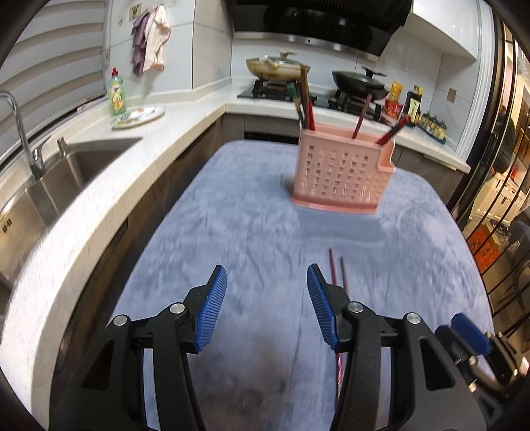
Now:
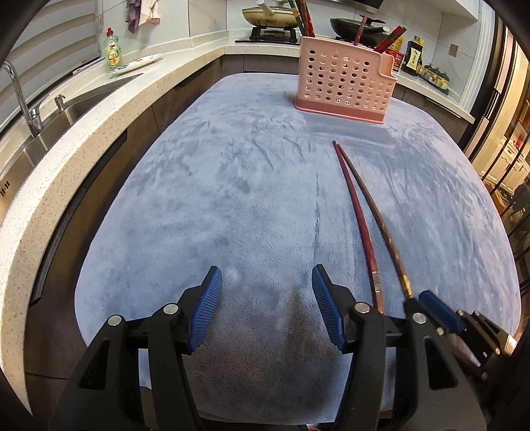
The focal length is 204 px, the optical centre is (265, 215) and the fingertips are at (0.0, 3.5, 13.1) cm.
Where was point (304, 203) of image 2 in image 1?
[289, 323]
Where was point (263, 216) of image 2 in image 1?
[253, 337]
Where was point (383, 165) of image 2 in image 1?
[368, 272]
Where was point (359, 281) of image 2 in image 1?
[326, 386]
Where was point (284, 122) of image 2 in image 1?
[278, 225]
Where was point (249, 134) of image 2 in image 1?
[244, 240]
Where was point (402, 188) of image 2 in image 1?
[382, 296]
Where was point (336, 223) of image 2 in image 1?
[314, 341]
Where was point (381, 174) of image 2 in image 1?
[364, 283]
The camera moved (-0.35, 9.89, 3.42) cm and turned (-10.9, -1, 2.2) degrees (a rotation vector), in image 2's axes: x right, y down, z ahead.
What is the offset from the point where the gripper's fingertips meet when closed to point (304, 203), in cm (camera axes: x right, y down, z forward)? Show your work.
Match in image 1: (289, 323)
Lens distortion: too large to triangulate
Estimated depth ~ 20.7 cm
Right of the camera = (x - centre x) * depth / focal length = (304 - 265) * 20.7 / 204 = 4.0 cm
Down from the camera = (y - centre y) * depth / focal length = (203 - 215) * 20.7 / 204 = -1.2 cm
From the fingertips = (right, down, depth) - fingertips = (4.0, -1.2, 20.7) - (0.0, 3.5, 13.1) = (4.0, -4.7, 7.6) cm
Would closing now pinch that exact spot? no
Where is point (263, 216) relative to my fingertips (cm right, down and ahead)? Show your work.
Match in image 1: (253, 337)
Lens distortion: too large to triangulate
Estimated depth ~ 19.7 cm
Right of the camera = (x - centre x) * depth / focal length = (263 - 265) * 19.7 / 204 = -0.2 cm
Down from the camera = (y - centre y) * depth / focal length = (216 - 215) * 19.7 / 204 = 0.1 cm
From the fingertips = (right, down, depth) - fingertips = (-0.2, 0.1, 19.7) - (0.0, 3.5, 13.1) = (-0.2, -3.4, 6.6) cm
Would closing now pinch that exact spot? no
